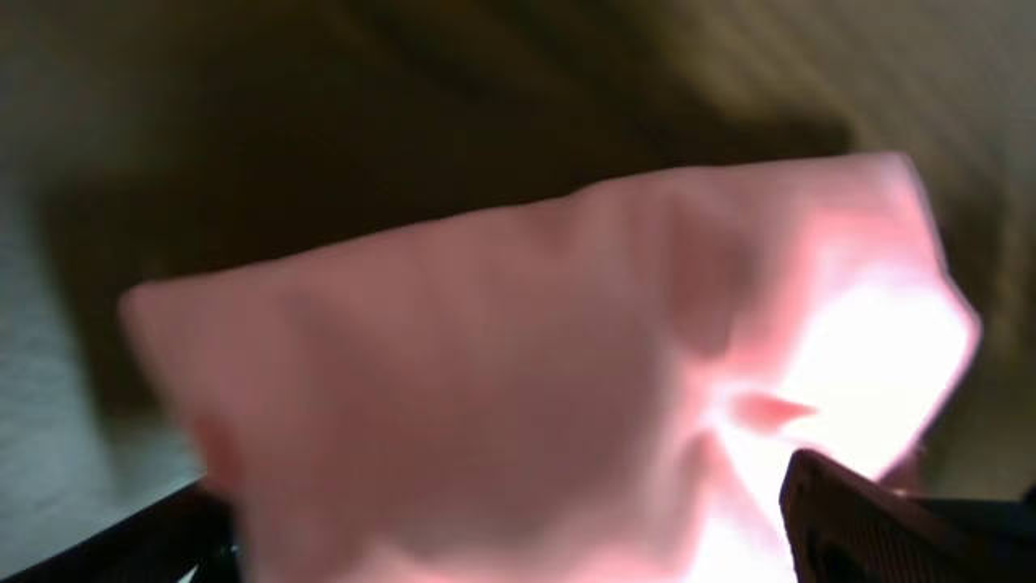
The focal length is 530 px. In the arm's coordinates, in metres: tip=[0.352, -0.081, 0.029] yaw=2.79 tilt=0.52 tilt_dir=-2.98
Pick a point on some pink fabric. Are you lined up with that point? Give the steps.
Pink fabric: pixel (502, 395)
Going straight down, the gripper lands at: (460, 413)
Error right in the picture ≈ 0.011 m
Error up in the picture ≈ 0.002 m
Picture right, in the arm's axes = (cos(yaw), sin(yaw)) = (cos(2.79), sin(2.79)) = (-0.939, 0.344)
Picture up, in the arm's axes = (-sin(yaw), cos(yaw)) = (-0.344, -0.939)
Move = error right × picture right + error up × picture up = 0.011 × (-0.939, 0.344) + 0.002 × (-0.344, -0.939) = (-0.011, 0.002) m
New position = tip + move = (0.352, -0.081) + (-0.011, 0.002) = (0.341, -0.079) m
Length of the move = √((-0.011)² + 0.002²) = 0.011 m
Lined up (within 0.02 m)? 0.011 < 0.02, so yes
